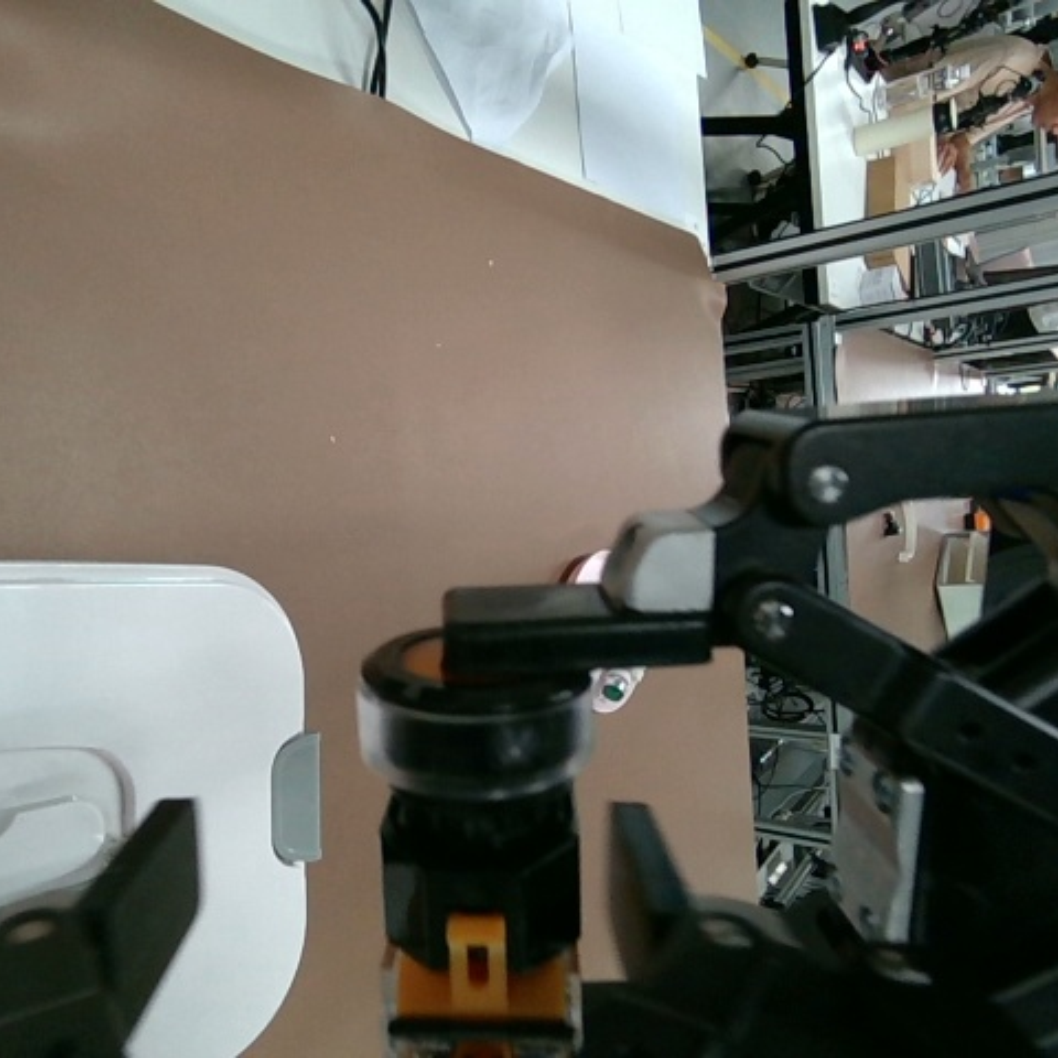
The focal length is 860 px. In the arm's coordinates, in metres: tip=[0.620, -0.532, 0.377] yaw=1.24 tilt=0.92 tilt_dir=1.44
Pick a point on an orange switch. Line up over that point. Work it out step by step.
Orange switch: at (481, 891)
Spot straight below the gripper: (403, 861)
Gap right in the picture ≈ -0.005 m (as if seen from straight overhead; perspective puts the point's pixel right of the landing spot)
Gap up in the picture ≈ 0.000 m
Picture right, in the arm's axes = (cos(yaw), sin(yaw)) = (cos(1.24), sin(1.24)) = (0.325, 0.946)
Picture up, in the arm's axes = (-sin(yaw), cos(yaw)) = (-0.946, 0.325)
Move = gap right × picture right + gap up × picture up = -0.005 × (0.325, 0.946) + 0.000 × (-0.946, 0.325) = (-0.002, -0.005) m
New position = tip + move = (0.620, -0.532) + (-0.002, -0.005) = (0.618, -0.537) m
Length of the move = √((-0.002)² + (-0.005)²) = 0.005 m
Lined up before the move (within 0.02 m)? 0.005 < 0.02, so yes
